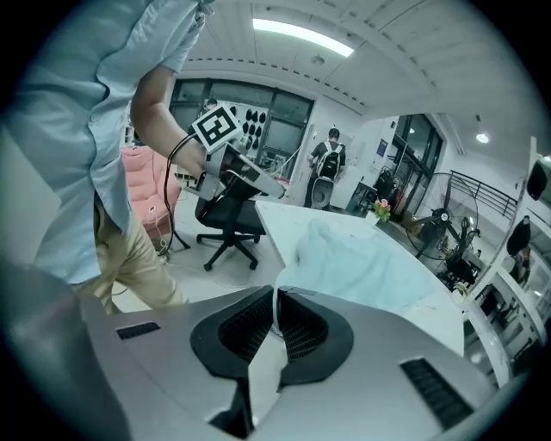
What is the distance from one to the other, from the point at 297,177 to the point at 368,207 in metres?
2.374

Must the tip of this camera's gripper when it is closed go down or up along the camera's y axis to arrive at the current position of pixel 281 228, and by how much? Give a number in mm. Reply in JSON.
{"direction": "up", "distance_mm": 38}

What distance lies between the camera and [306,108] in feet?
8.265

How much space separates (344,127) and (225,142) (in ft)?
11.598

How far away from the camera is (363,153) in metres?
2.697

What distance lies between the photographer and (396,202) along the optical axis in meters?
3.467

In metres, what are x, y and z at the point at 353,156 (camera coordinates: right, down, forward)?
(1.727, -1.490, 2.482)

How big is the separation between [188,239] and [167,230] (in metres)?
0.376

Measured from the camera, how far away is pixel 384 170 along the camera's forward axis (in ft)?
9.744

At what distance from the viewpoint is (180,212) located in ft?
4.796

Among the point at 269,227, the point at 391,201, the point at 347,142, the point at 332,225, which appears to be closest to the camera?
the point at 269,227

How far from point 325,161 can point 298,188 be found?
0.947m

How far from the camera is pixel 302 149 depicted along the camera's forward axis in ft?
8.658

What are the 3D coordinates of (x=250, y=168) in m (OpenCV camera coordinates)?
(-0.042, -0.091, 0.205)

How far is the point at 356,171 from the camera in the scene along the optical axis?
2612 mm

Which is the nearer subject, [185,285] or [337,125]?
[185,285]

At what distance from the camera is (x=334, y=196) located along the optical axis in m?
2.822

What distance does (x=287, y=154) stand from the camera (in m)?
2.983

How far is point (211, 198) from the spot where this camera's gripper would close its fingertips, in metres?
0.191

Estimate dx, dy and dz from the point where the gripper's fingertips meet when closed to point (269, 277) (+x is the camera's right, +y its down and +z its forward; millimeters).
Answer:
(-49, 427, 976)

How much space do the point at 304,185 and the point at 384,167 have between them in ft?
8.771

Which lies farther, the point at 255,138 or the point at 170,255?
the point at 255,138

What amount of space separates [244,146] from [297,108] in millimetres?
3533

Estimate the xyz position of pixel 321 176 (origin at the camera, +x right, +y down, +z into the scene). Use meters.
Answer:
(0.736, -0.758, 1.986)

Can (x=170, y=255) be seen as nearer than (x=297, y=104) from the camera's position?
Yes

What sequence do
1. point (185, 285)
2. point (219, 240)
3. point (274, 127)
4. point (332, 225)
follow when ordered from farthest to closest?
point (274, 127) > point (219, 240) > point (185, 285) > point (332, 225)

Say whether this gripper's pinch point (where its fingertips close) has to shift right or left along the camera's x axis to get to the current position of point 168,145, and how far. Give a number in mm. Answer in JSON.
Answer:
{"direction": "left", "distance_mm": 204}
